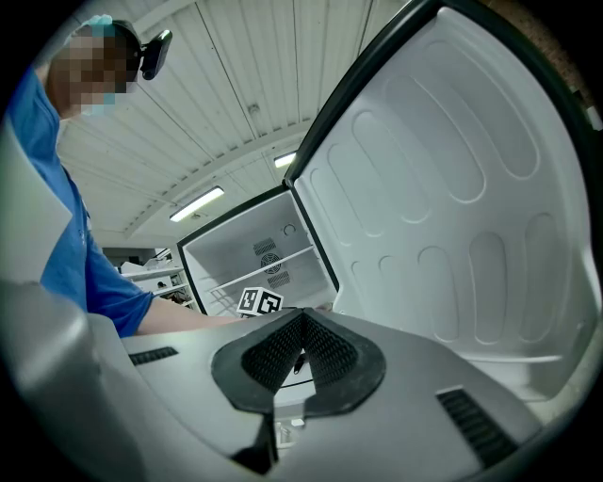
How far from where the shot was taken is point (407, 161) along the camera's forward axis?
119 mm

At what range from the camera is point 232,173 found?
2340mm

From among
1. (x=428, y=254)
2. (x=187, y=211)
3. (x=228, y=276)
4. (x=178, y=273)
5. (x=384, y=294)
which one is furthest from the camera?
(x=178, y=273)

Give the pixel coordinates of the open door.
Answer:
(452,188)

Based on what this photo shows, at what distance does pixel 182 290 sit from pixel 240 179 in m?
3.26

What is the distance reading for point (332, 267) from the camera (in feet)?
0.92

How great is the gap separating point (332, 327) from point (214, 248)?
505mm

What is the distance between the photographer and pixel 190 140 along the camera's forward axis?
1.33m

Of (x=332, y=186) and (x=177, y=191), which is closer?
(x=332, y=186)

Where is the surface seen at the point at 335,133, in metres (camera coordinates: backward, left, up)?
(-0.176, -0.046, 0.151)

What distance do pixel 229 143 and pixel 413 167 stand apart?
238.6 centimetres

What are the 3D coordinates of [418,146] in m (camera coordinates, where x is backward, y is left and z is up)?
(-0.104, -0.113, 0.091)

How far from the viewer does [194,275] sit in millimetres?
368

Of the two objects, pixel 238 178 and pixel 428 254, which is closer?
pixel 428 254

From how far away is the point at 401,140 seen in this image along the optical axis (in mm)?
115

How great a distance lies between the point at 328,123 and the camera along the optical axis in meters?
0.17

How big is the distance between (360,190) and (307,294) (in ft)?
1.55

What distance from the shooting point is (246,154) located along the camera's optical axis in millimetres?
1899
